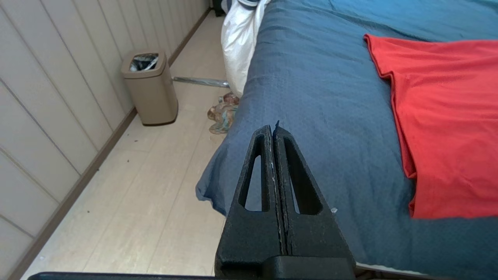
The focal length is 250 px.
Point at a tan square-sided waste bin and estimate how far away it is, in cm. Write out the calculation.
Position in the image: (149, 83)
Edge pixels: (140, 50), (159, 125)
Size in the image = sqrt((159 - 140)^2 + (125 - 50)^2) = 77 px
Physical size ≈ 32.8 cm
Depth = focal length * physical size / size in the image = 250 * 32.8 / 77 = 106.5 cm
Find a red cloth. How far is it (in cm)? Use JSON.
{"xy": [441, 74], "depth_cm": 42.8}
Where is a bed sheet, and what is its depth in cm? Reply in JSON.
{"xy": [315, 88], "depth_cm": 39.2}
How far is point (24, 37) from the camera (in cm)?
67.7
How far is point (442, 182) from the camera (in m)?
0.307
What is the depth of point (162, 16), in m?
1.356
